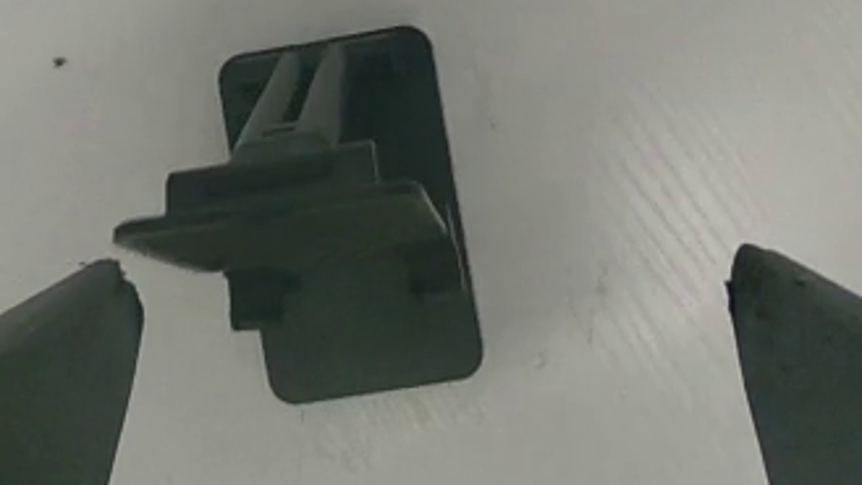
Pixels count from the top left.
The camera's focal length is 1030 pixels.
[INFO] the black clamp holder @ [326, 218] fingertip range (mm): 84
